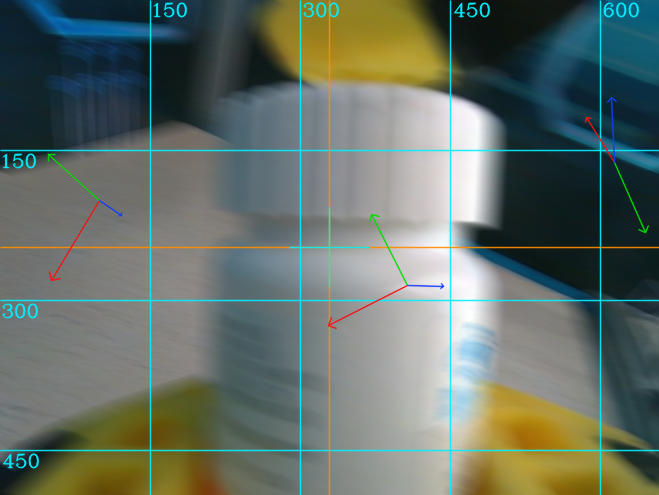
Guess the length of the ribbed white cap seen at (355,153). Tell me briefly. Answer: The real-world length of the ribbed white cap seen at (355,153) comes to approximately 3.7 cm.
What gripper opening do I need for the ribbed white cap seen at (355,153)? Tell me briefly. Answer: To fit around the ribbed white cap seen at (355,153), the fingers should spread 1.5 cm.
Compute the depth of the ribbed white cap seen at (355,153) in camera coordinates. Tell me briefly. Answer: The depth of the ribbed white cap seen at (355,153) is 4.4 cm.
